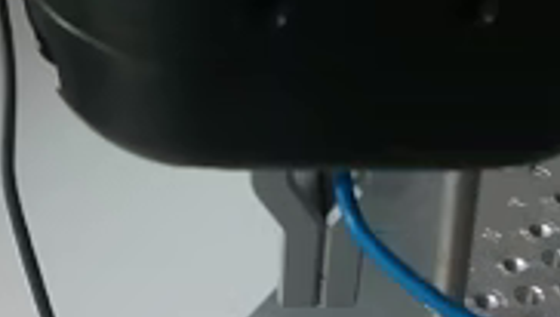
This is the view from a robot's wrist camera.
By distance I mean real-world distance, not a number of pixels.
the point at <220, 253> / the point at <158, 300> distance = 5 in.
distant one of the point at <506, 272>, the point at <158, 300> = The point at <158, 300>.
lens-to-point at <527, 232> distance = 13 in.
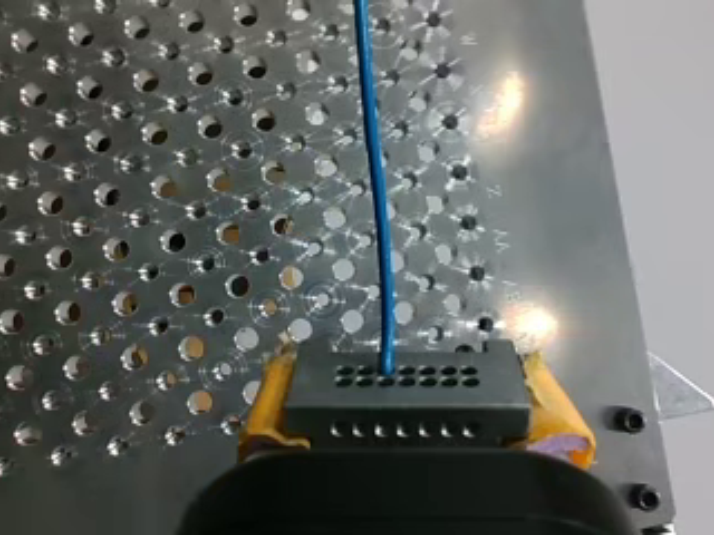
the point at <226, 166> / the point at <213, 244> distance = 1 in.
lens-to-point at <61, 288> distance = 10 in.
